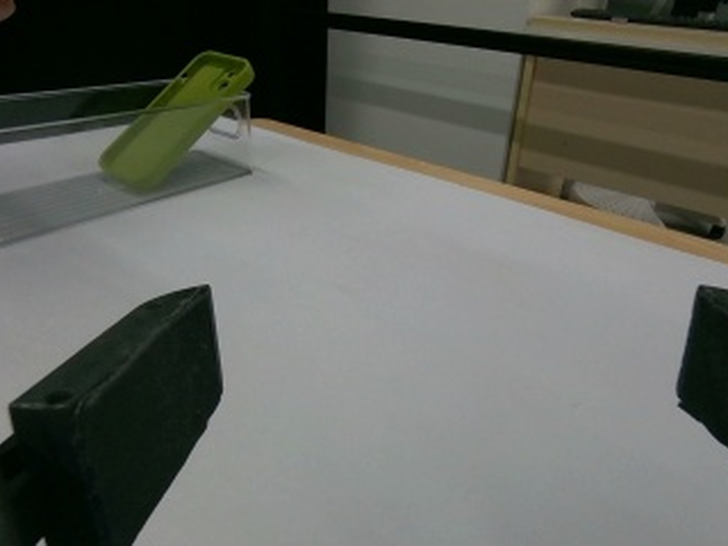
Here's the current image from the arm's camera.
(1) What is the distance between the camera and the case located at <176, 121>? Answer in centimeters. Round it. Say it as you would aloud.
Solution: Forty-two centimetres
(2) nearer the camera? point <305, 192> or point <578, 37>
Solution: Point <305, 192>
(3) distance from camera to point <667, 501>? Answer in centimeters. Round it. Say it as you would aloud.
Solution: Eighteen centimetres
